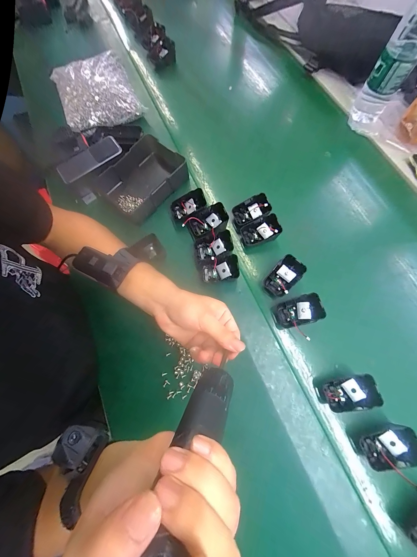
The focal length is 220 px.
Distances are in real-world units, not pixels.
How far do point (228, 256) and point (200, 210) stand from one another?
0.10 m

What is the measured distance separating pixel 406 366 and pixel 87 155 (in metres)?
0.74

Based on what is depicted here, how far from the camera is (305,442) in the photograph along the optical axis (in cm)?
32.2

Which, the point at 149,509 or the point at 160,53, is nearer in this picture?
the point at 149,509

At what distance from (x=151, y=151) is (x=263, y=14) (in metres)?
0.51

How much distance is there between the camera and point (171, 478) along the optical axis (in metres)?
0.12

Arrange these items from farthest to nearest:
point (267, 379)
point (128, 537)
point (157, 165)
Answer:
point (157, 165) > point (267, 379) > point (128, 537)

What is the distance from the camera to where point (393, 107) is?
487 millimetres

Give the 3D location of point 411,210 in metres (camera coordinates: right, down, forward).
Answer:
(0.413, -0.137, 0.446)

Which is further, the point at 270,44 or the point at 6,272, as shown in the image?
the point at 270,44

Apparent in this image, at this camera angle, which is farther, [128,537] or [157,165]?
[157,165]

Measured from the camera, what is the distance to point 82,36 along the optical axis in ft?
2.10

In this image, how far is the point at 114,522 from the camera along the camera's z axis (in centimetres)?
10.3

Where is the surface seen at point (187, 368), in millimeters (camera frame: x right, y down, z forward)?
(-34, 147, 358)

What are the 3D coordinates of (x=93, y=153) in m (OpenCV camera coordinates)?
(-0.231, -0.249, 0.440)

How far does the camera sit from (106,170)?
1.476 feet

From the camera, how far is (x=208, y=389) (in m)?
0.19

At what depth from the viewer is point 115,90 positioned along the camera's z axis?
48.4 centimetres

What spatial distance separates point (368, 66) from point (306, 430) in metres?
0.74

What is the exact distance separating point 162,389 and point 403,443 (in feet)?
1.15

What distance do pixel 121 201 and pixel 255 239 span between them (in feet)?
0.94

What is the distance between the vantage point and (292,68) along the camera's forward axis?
560 mm

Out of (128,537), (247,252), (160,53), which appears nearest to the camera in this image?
(128,537)
